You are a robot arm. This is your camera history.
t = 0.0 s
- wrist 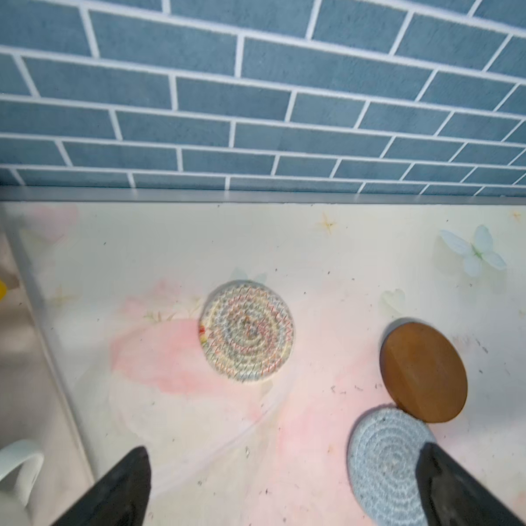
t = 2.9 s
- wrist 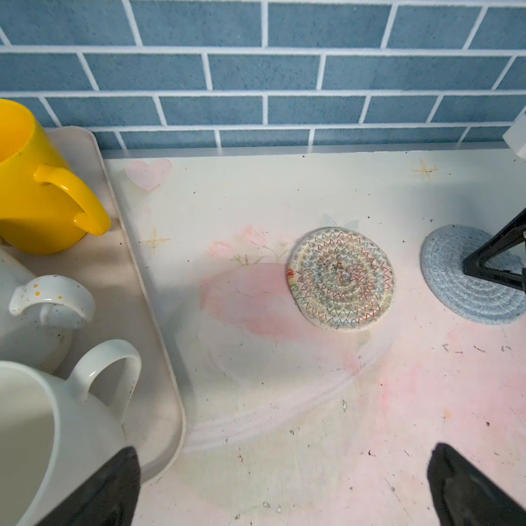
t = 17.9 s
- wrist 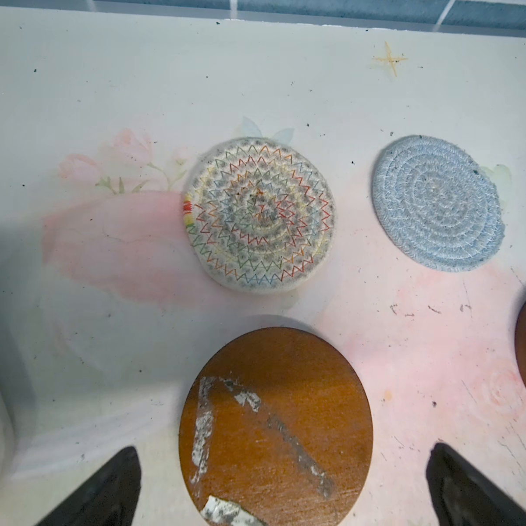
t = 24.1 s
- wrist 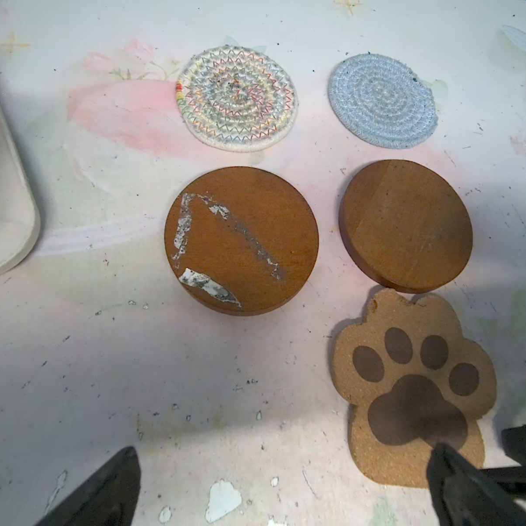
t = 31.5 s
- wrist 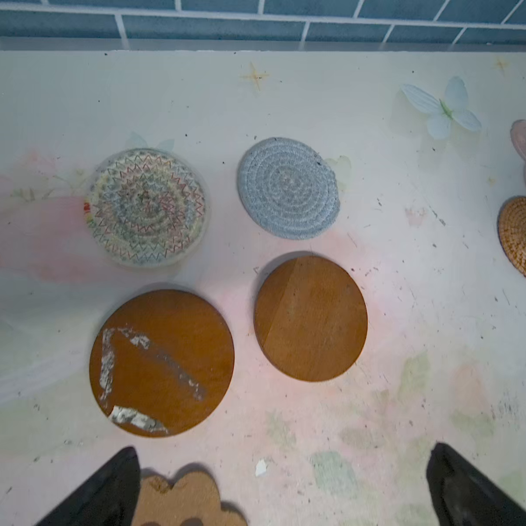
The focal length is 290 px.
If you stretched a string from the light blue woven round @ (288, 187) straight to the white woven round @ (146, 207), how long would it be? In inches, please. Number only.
5.4

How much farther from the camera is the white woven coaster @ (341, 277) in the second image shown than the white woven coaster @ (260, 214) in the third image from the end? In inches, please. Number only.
3.3

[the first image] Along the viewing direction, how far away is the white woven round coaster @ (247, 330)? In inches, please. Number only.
12.8

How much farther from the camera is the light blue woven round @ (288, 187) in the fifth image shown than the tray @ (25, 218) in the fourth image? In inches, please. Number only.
4.2

